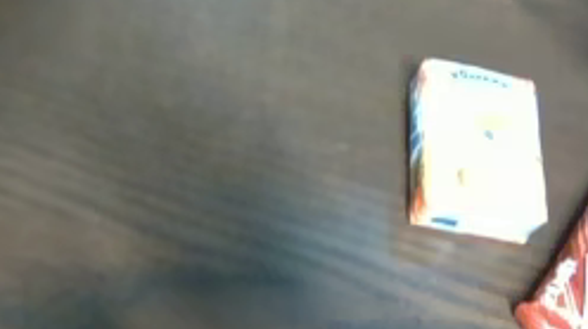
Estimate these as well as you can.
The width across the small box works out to 5.4 cm.
